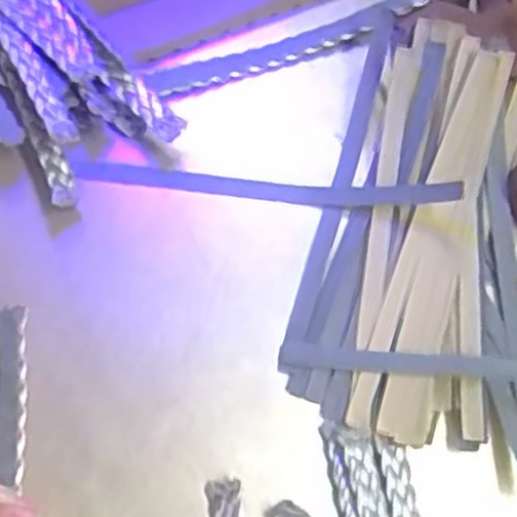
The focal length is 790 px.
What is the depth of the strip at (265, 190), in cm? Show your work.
Edges: (71, 172), (462, 198)
Physical size ≈ 17.0 cm
Apparent size = √((462 - 71)² + (198 - 172)²) = 392 px
Distance = focal length · physical size / apparent size = 790 · 17.0 / 392 = 34.3 cm
